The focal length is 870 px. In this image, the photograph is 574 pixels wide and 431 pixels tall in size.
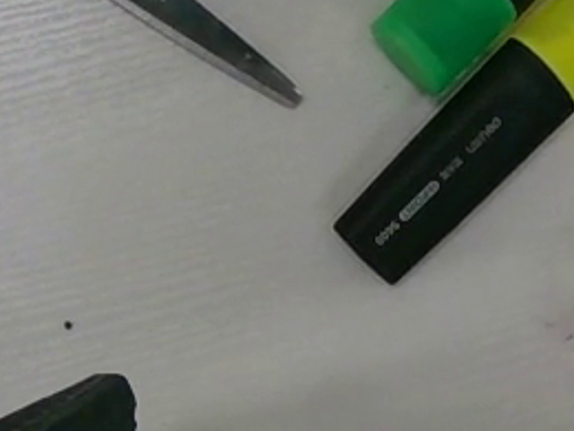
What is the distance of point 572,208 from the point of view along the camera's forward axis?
0.25 metres

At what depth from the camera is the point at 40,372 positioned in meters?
0.24

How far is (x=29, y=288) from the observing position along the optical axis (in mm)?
236

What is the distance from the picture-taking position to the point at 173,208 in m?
0.24

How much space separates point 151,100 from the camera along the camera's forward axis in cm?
23.8

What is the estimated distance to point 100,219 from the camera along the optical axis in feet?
0.78

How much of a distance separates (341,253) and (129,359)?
2.52 inches

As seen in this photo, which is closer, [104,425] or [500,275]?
[104,425]

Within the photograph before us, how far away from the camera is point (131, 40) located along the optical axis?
0.24 meters

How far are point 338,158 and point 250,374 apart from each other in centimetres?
6.5

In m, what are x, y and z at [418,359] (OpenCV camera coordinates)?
(0.038, 0.041, 0.245)

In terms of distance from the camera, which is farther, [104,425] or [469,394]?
[469,394]

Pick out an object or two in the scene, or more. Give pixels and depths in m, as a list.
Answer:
- yellow-capped marker (493,127): 0.232 m

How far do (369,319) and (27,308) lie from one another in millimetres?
91

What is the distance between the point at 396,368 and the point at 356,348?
0.01 meters

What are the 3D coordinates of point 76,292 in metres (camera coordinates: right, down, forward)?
(-0.055, 0.021, 0.237)

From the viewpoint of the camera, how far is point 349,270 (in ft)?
0.80
